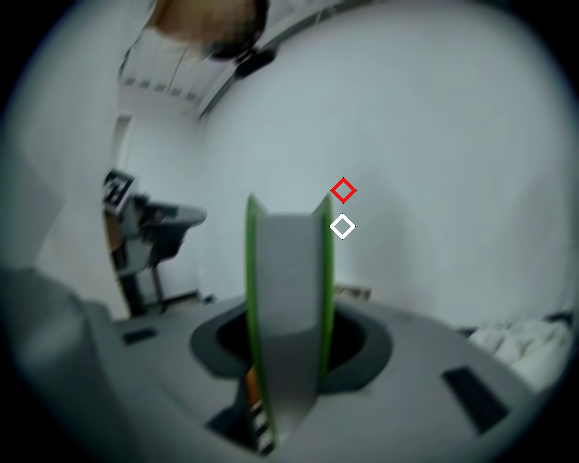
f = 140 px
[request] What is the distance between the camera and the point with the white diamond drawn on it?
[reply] Its depth is about 20.3 inches.
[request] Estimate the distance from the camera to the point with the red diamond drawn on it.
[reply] The camera is 19.9 inches from the point with the red diamond drawn on it.
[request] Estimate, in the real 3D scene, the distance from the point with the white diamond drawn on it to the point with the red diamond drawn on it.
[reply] approx 5.6 inches
